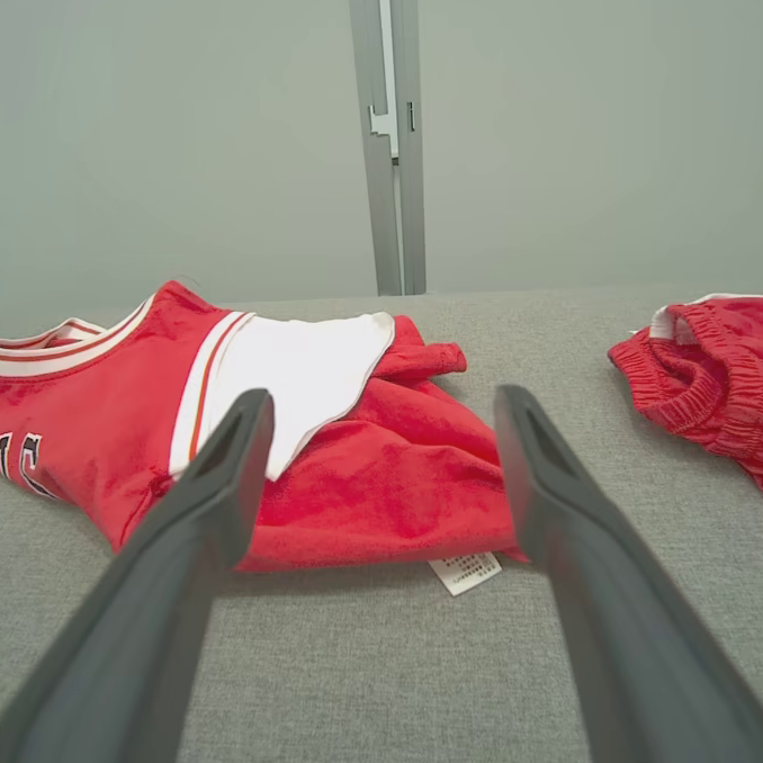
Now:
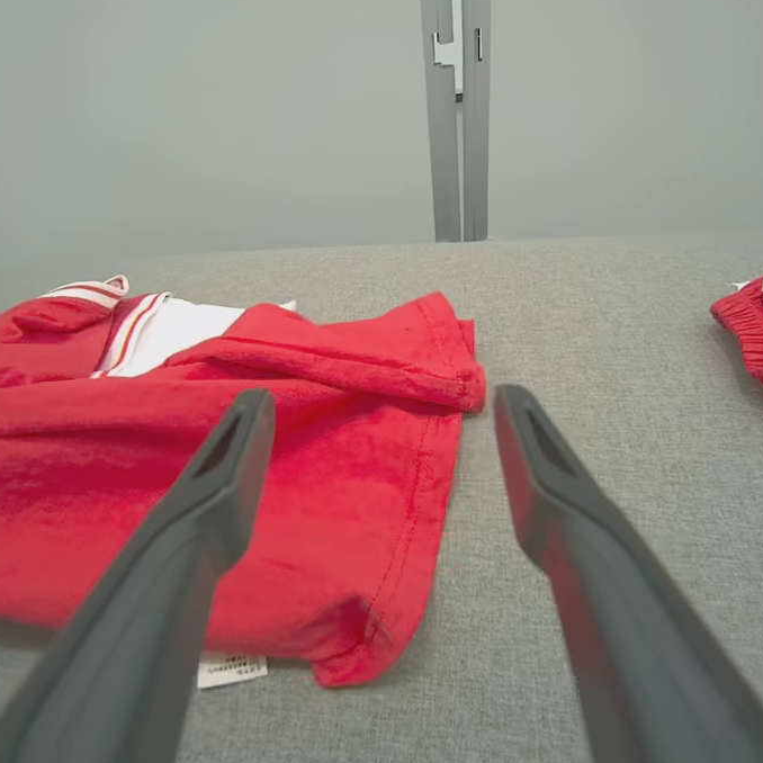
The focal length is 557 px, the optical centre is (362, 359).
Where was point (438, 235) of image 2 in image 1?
[379, 290]
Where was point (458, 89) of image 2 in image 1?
[394, 154]
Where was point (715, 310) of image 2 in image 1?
[611, 354]
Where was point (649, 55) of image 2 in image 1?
[564, 127]
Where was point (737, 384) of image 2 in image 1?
[629, 421]
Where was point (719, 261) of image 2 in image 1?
[623, 311]
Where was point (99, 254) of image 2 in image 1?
[45, 309]
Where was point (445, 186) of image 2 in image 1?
[384, 244]
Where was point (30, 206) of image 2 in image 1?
out of view
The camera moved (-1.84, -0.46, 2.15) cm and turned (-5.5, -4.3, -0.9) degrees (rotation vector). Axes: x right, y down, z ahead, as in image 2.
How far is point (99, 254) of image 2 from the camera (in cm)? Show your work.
Same point in image 1: (45, 309)
Lens distortion: small
Without the rotation = (45, 309) rotated by (5.5, 4.3, 0.9) degrees = (96, 253)
Parallax in x = 96 - 99 = -3 px, too small to triangulate
Estimated depth ≈ 91.6 cm
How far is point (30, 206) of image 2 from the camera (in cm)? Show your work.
Same point in image 1: out of view, so can't triangulate
Estimated depth ≈ 88.4 cm
